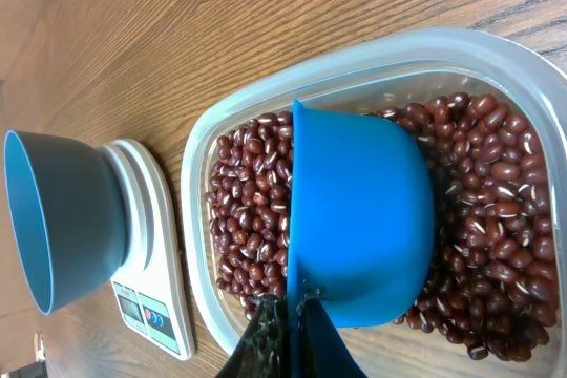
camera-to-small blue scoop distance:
9.8 centimeters.
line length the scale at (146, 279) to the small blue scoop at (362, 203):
31.1 centimeters.
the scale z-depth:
34.1 centimeters.
